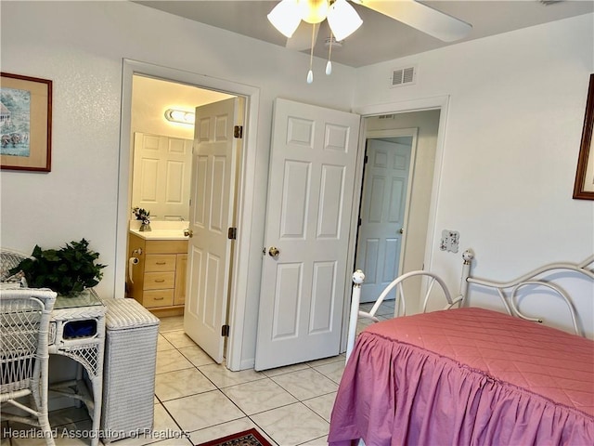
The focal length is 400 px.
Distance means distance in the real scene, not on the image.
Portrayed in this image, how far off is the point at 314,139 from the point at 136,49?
1.27m

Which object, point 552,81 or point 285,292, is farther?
point 285,292

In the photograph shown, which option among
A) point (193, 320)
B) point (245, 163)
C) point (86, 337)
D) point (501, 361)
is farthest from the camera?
point (193, 320)

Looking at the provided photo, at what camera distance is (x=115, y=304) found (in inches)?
91.8

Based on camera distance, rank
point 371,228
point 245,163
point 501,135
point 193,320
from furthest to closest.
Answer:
point 371,228 > point 193,320 > point 245,163 > point 501,135

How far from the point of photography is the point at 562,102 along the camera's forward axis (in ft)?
6.89

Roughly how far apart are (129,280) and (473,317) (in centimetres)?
330

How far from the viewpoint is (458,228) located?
8.37ft

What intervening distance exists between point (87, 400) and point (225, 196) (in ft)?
4.98

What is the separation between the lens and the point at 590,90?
78.4 inches

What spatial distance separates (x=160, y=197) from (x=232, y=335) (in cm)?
191

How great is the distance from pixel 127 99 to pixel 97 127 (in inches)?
9.2

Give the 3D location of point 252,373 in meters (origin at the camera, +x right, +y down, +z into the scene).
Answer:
(-0.32, 1.10, 2.96)

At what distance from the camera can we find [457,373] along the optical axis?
144 cm

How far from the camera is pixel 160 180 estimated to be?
4.18 meters

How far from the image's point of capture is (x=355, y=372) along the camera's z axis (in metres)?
1.75

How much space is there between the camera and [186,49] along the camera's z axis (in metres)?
2.50

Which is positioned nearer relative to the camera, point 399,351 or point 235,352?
point 399,351

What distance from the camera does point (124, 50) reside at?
229 centimetres

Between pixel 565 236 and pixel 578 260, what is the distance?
0.13 m

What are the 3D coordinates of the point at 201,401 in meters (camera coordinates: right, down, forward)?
(-0.59, 1.11, 2.52)

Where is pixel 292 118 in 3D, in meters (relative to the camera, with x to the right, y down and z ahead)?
(-0.03, -0.73, 2.83)

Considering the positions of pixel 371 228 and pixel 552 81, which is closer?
pixel 552 81
